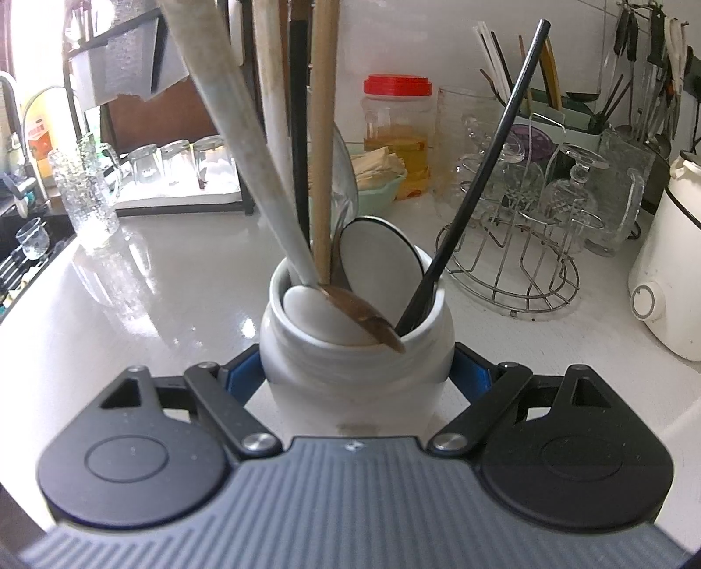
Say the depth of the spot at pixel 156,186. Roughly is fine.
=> Around 0.46 m
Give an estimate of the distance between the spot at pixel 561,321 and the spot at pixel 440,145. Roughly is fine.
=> Around 0.29 m
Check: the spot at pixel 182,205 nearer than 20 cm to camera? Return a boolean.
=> False
